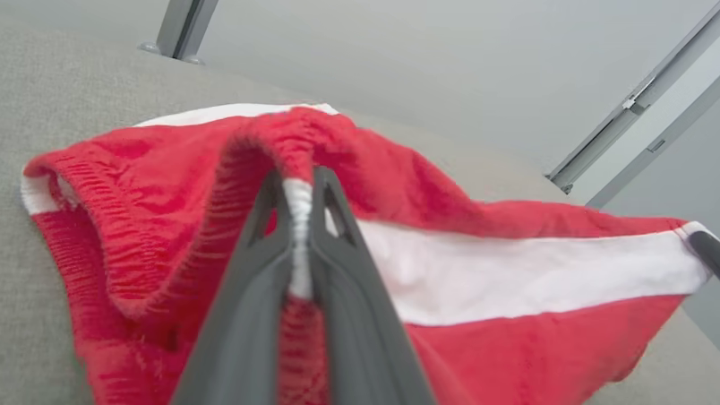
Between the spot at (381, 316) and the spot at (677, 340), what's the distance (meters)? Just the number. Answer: 0.514
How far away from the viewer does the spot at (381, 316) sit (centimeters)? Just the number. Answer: 7.0
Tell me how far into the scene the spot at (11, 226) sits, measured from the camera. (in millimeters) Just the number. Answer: 172
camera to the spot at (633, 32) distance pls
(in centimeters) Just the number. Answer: 92.0
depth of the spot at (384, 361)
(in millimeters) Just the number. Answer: 65
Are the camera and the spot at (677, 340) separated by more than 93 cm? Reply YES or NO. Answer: NO
